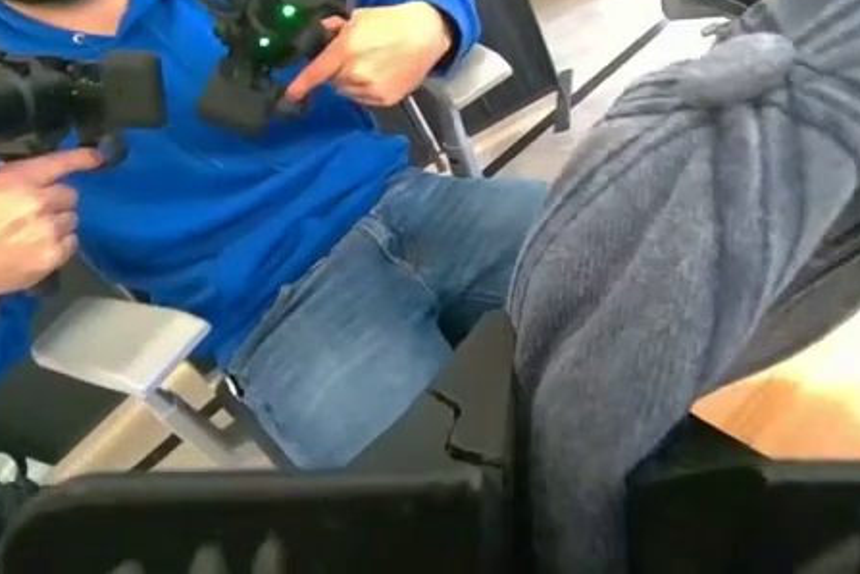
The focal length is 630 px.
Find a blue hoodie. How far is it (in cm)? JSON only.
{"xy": [220, 210], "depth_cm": 72.5}
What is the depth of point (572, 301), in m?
0.08
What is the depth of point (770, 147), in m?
0.08
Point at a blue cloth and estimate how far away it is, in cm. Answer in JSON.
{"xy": [349, 351], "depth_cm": 68.7}
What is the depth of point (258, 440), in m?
0.86
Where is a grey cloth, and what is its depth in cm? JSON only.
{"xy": [708, 182], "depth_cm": 7.9}
